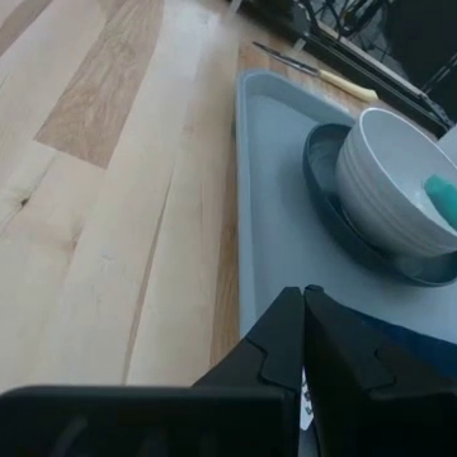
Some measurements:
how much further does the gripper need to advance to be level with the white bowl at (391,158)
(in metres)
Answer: 0.323 m
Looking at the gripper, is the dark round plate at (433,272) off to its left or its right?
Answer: right
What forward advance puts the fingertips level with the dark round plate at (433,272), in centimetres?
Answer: 24.9 cm
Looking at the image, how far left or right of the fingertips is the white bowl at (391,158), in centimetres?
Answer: 12.1 cm to the right
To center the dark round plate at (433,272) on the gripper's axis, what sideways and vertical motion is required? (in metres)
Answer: 0.149 m to the right, 0.115 m down
